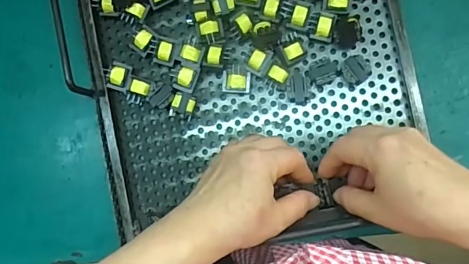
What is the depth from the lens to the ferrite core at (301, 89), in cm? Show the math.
Edges: (297, 69), (301, 105)
Real size across the line of sight ≈ 3.1 cm
Size in the image = √((301 - 297)² + (105 - 69)²) = 36 px
Focal length ≈ 410 px
Depth = focal length · real size / size in the image = 410 · 3.1 / 36 = 35.3 cm
